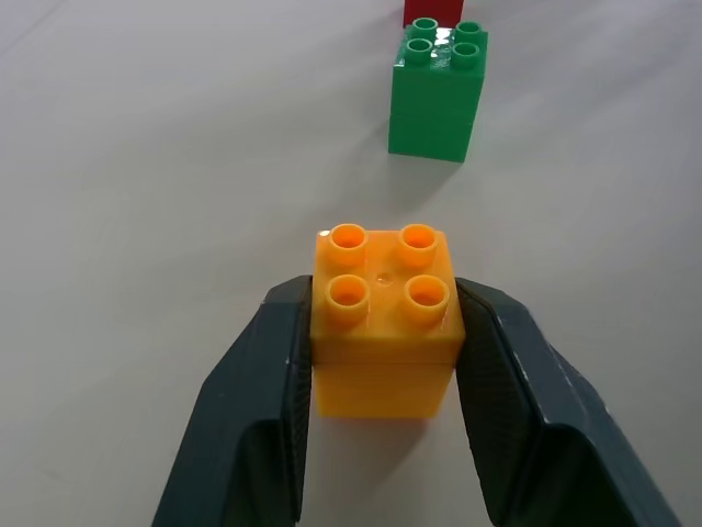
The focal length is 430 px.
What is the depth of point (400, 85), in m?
0.155
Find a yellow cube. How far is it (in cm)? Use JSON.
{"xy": [384, 325], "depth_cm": 8.5}
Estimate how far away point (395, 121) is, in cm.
16.6
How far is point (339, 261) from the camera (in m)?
0.094
